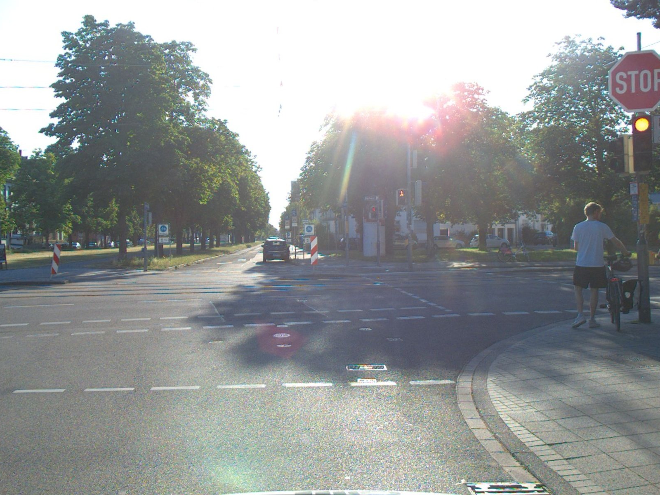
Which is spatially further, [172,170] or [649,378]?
[172,170]

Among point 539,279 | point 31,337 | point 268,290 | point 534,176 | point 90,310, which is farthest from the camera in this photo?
point 534,176

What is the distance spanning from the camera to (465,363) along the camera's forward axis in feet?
27.0

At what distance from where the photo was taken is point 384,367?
7973 millimetres

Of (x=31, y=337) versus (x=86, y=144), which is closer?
(x=31, y=337)

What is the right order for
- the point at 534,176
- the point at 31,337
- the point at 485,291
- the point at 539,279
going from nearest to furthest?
1. the point at 31,337
2. the point at 485,291
3. the point at 539,279
4. the point at 534,176

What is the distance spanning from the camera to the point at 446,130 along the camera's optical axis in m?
33.1

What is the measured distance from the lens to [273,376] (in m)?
7.41

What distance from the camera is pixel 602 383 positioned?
667cm

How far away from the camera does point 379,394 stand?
681 centimetres

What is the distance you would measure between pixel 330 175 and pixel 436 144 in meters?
11.8

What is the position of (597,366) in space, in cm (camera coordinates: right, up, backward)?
(297, -125, -747)

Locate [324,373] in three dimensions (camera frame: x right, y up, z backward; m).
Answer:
(-0.07, -1.39, -7.72)

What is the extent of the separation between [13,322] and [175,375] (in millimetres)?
6273

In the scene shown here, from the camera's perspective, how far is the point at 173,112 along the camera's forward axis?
46.3 meters

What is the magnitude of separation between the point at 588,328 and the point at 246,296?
8225 mm

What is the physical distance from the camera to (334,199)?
5064 cm

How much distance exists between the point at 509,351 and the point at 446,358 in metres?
0.99

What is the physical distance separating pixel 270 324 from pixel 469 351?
3824 mm

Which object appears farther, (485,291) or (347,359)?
(485,291)

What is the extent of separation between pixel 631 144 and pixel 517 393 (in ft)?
107

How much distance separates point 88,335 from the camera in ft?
34.5

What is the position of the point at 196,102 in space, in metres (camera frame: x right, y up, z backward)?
(-9.76, 10.16, -48.47)
